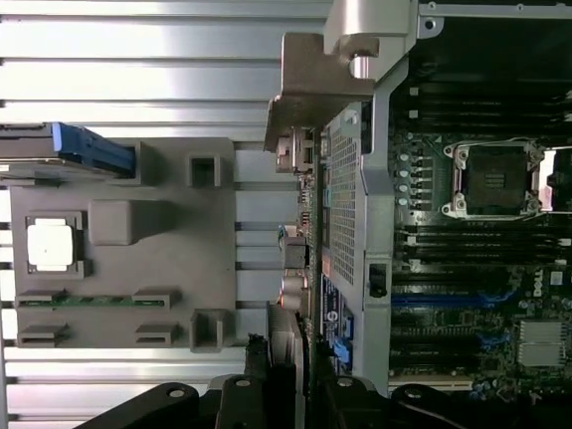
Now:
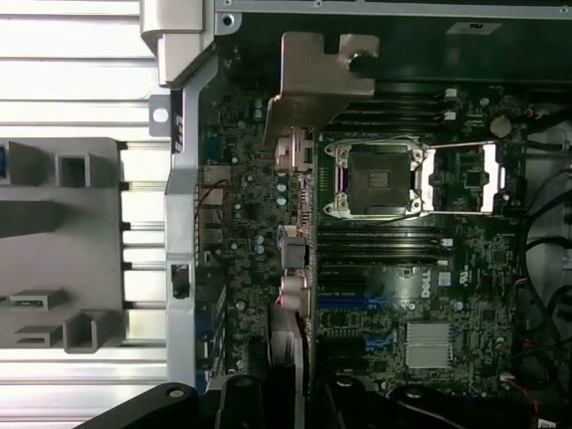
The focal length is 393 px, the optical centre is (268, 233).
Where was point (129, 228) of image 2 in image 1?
[240, 228]
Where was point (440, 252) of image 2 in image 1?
[554, 251]
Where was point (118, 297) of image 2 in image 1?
[232, 296]
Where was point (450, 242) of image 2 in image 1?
[568, 241]
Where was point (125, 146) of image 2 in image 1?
[239, 147]
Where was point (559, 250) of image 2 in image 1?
out of view
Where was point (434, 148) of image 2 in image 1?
[554, 150]
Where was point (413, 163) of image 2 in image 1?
[529, 164]
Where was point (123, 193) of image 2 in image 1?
[237, 193]
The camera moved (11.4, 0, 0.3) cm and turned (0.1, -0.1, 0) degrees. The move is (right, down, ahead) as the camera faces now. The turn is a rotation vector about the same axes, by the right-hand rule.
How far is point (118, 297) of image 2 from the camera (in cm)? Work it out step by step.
Match in image 1: (232, 296)
Lens distortion: small
With the camera's turn undone = (232, 296) rotated by (-0.1, 0.1, 0) degrees = (233, 297)
Shift in x = 233 − 118 = 115 px
Pixels from centre = 233 − 268 = -35 px
Depth = (focal length × move right − pixels from centre × move ahead) ÷ shift = (393 × 11.4 − (-35) × 0.3) ÷ 115 = (4480.2 − (-10.5)) ÷ 115 = 4490.7 ÷ 115 = 39.0 cm
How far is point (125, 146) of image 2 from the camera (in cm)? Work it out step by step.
Match in image 1: (239, 147)
Lens distortion: small
With the camera's turn undone = (239, 147) rotated by (-0.1, 0.1, 0) degrees = (240, 148)
Shift in x = 240 − 125 = 115 px
Pixels from centre = 240 − 268 = -28 px
Depth = (focal length × move right − pixels from centre × move ahead) ÷ shift = (393 × 11.4 − (-28) × 0.3) ÷ 115 = (4480.2 − (-8.4)) ÷ 115 = 4488.6 ÷ 115 = 39.0 cm
